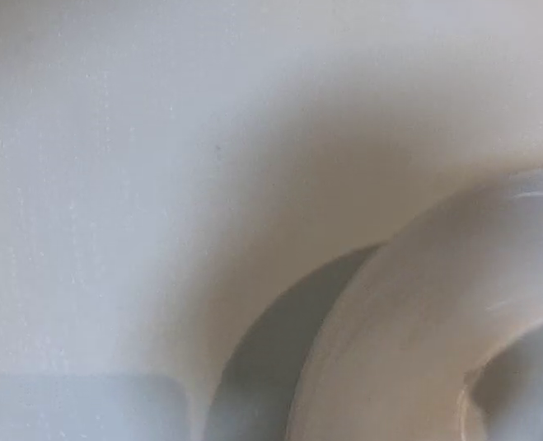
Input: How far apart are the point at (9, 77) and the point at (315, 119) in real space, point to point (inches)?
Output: Straight line: 7.4 in.
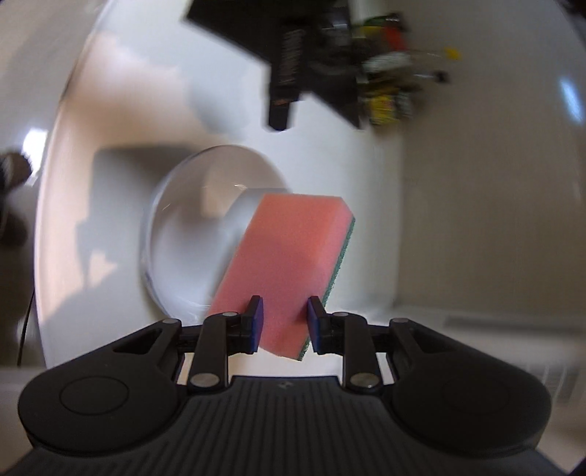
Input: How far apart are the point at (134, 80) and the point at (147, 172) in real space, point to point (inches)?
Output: Straight line: 3.6 in.
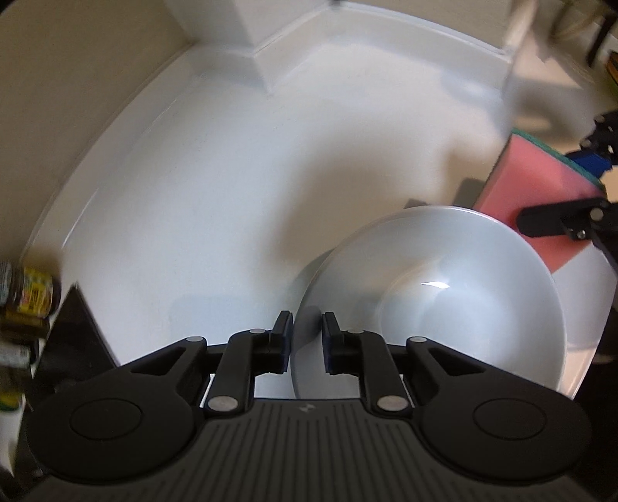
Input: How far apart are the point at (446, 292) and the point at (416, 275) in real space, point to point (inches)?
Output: Straight line: 1.1 in.
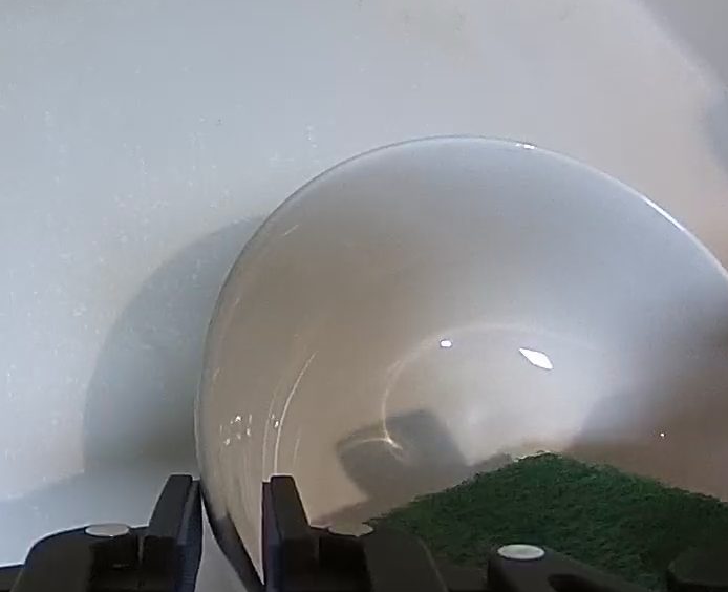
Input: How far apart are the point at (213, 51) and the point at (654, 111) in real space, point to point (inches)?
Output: Straight line: 8.2 in.
